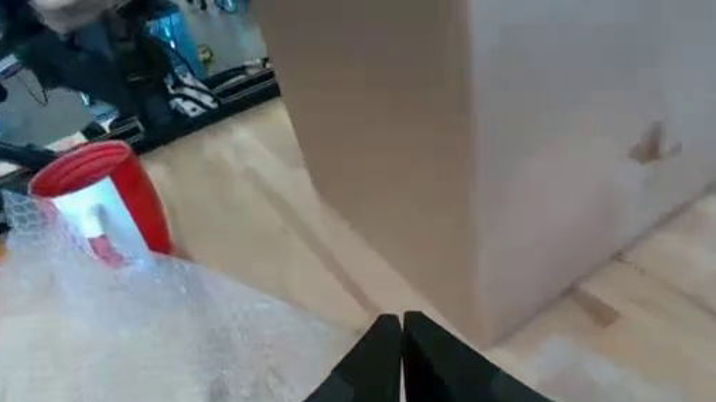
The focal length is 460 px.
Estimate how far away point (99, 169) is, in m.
0.411
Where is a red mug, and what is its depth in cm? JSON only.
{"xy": [92, 186], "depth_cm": 36.4}
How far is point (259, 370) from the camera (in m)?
0.331
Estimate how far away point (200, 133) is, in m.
0.652
